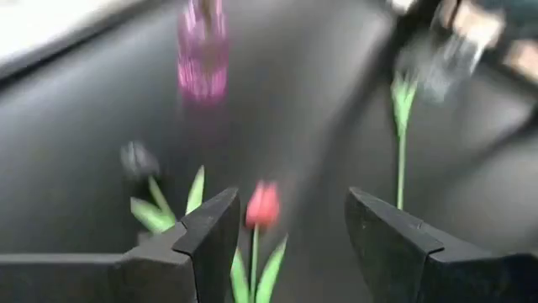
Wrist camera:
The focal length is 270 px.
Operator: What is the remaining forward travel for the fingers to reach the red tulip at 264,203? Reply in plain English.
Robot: About 16.5 centimetres along the axis.
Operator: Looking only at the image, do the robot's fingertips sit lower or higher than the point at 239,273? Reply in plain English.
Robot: The robot's fingertips are higher in the image.
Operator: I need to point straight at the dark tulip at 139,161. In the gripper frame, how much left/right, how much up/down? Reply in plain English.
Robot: To line the gripper up with the dark tulip at 139,161 in its own frame, it should move 14.8 centimetres to the left and 4.9 centimetres down.
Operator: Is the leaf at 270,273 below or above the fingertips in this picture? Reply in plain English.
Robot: In the picture, the leaf at 270,273 is below the fingertips.
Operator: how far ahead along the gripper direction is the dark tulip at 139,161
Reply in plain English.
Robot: Roughly 16.6 centimetres ahead of the tips.
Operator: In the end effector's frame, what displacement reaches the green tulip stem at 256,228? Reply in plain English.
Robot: You'd move 2.6 centimetres to the left, 12.9 centimetres down and 16.3 centimetres forward.
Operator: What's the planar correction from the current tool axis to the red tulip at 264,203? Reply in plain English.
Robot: You'd go 1.8 centimetres to the left and 9.7 centimetres down.
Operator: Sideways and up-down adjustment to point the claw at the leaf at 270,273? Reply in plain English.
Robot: Slide 1.1 centimetres to the left and 16.5 centimetres down.
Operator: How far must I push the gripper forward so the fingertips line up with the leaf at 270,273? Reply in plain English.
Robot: 13.3 centimetres from the fingertips.
